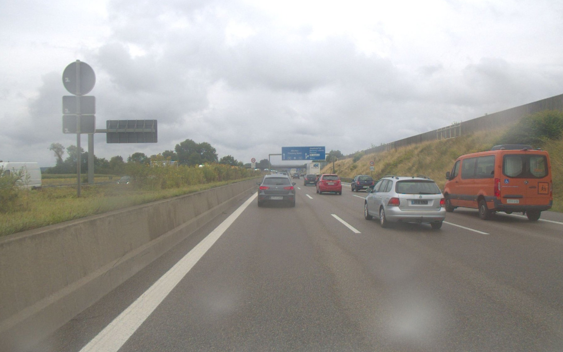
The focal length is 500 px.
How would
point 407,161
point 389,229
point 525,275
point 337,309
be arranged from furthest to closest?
point 407,161, point 389,229, point 525,275, point 337,309

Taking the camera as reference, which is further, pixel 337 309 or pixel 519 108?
pixel 519 108

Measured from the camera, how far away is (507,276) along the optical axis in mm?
7596

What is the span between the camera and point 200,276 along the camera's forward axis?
7468 millimetres

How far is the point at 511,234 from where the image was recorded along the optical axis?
1308cm

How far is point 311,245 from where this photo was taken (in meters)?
10.7

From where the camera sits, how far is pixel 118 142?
6723 cm

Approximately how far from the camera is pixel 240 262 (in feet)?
28.3

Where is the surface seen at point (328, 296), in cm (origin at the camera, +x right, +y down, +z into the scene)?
(58, 143, 625)

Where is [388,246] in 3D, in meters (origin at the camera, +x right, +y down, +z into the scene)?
(2.24, 1.42, 10.53)

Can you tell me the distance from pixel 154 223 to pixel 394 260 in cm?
436

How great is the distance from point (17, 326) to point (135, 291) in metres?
2.34

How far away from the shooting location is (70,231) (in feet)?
18.2

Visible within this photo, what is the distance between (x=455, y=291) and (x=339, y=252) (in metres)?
3.41

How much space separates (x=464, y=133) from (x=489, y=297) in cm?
6675

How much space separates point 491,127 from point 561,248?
53222 mm

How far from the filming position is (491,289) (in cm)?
675

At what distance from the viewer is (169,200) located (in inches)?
421

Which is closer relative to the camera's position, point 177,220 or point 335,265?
point 335,265

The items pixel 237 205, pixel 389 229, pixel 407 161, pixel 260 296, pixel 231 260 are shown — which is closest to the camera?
pixel 260 296

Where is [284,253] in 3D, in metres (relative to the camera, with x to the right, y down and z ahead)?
(0.06, 1.41, 9.64)

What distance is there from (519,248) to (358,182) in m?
31.4

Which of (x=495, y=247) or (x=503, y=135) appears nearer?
(x=495, y=247)
